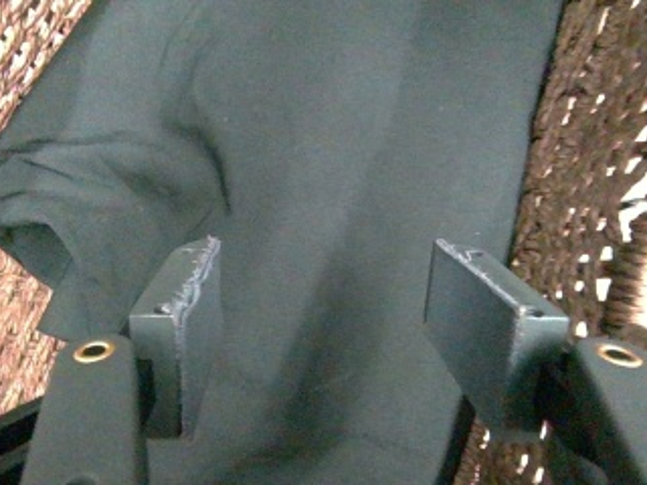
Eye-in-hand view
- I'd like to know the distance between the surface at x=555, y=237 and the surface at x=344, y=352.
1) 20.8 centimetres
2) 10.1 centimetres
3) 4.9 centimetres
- 2
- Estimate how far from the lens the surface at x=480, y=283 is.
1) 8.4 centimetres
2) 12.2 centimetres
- 1
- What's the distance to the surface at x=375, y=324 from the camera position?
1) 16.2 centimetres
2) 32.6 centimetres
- 1
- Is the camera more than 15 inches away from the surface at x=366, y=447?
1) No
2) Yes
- 1
